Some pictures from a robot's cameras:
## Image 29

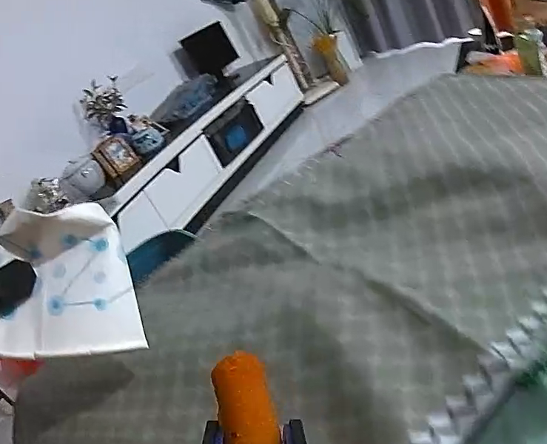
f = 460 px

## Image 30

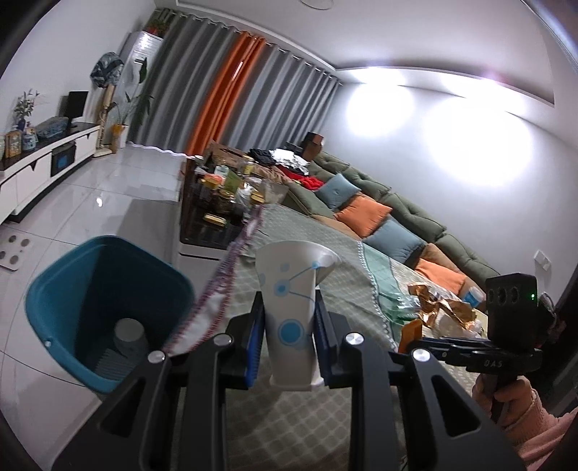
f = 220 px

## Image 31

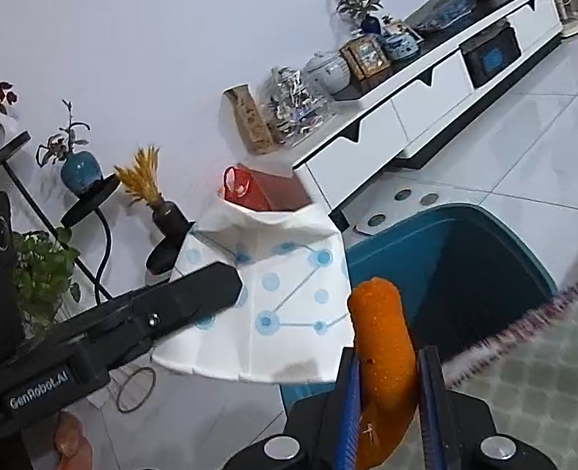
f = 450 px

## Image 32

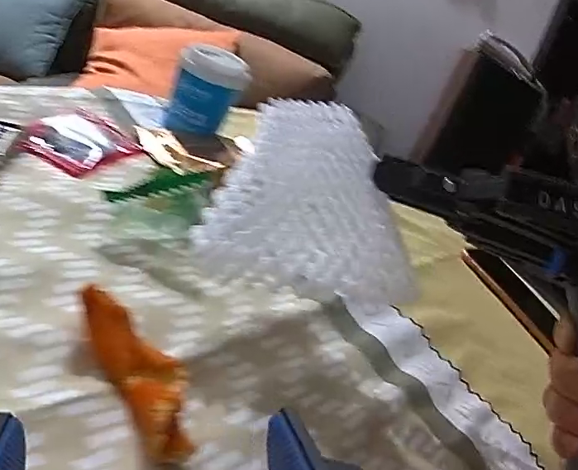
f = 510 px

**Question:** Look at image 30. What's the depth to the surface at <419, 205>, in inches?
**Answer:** ~77.6 in.

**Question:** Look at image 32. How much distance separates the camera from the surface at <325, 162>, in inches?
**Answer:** ~9.7 in.

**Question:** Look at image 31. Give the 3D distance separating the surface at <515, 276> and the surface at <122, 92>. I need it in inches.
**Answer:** ~60.9 in.

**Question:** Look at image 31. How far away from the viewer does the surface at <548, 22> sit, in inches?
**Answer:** ~81.9 in.

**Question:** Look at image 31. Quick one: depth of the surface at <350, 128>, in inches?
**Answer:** ~64.1 in.

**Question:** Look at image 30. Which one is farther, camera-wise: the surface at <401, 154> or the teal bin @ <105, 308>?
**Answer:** The surface at <401, 154>.

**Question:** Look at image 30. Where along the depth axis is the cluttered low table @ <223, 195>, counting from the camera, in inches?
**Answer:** ~39.9 in.

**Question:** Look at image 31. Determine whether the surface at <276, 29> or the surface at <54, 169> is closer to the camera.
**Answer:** The surface at <54, 169>.

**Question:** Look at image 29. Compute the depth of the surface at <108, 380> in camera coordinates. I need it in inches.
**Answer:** ~8.6 in.

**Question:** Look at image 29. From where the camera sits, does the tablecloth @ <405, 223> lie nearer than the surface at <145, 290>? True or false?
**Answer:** True.

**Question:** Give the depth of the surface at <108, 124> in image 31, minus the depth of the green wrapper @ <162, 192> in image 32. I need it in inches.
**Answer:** 48.8 in.

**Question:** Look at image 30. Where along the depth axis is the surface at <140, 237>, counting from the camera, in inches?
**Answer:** ~47.5 in.

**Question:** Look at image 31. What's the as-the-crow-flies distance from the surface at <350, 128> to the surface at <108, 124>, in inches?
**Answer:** ~35.2 in.

